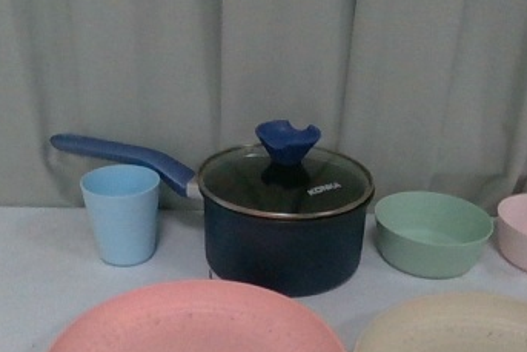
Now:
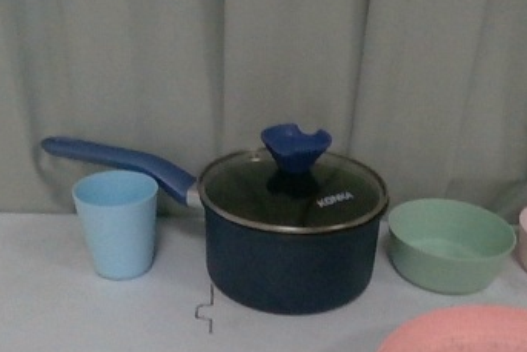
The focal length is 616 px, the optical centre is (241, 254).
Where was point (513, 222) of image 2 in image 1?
[492, 213]
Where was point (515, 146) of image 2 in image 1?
[493, 142]
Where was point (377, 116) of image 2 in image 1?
[363, 113]
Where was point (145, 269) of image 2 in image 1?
[148, 257]
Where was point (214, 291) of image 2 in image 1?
[212, 276]
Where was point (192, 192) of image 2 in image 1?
[192, 185]
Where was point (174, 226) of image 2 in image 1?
[175, 218]
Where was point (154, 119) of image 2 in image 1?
[156, 117]
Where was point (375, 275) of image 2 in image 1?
[363, 262]
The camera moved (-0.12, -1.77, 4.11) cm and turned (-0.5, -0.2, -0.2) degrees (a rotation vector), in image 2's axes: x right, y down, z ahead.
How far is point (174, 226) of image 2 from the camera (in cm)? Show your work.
In image 1: (175, 218)
Lens distortion: small
Corrected for the turn = (175, 218) rotated by (0.5, 0.2, 0.2) degrees = (177, 212)
Disparity in y = 212 - 226 = -14 px
Pixels from centre = 212 - 254 = -42 px
Depth = (focal length × move down - pixels from centre × move ahead) / disparity = (616 × (-1.77) - (-42) × 4.11) / (-14) = (-1090.32 - (-172.62)) / (-14) = -917.7 / (-14) = 65.5 cm
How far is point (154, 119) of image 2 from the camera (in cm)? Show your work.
In image 1: (156, 117)
Lens distortion: small
Corrected for the turn = (156, 117) rotated by (0.5, 0.2, 0.2) degrees = (159, 111)
Disparity in y = 111 - 119 = -8 px, too small to triangulate
Depth by eye ≈ 59.2 cm
